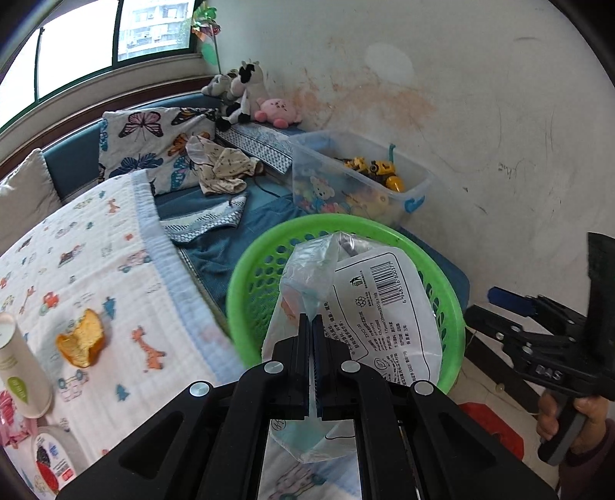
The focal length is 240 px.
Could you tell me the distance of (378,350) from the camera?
0.11m

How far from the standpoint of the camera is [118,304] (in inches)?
7.48

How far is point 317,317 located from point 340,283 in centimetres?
2.6

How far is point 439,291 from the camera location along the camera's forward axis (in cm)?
27.5

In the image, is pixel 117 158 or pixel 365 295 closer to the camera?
pixel 365 295

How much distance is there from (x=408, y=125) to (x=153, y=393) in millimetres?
920

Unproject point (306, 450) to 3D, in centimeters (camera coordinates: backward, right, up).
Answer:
(-10.1, 0.0, -10.5)

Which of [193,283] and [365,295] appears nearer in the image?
[365,295]

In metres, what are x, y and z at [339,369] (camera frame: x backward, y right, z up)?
(-0.077, 0.012, -0.038)

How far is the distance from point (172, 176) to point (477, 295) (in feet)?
4.32

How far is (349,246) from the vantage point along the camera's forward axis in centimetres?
14.7

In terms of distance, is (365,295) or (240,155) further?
(240,155)

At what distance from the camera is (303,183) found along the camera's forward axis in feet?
2.52

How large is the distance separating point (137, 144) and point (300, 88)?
30.53 inches

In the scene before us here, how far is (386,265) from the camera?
0.13m

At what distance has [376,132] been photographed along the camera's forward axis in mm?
771

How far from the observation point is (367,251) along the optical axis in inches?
5.56
